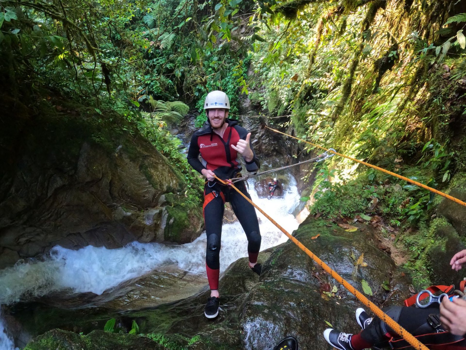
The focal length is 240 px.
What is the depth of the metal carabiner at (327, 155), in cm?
300.8
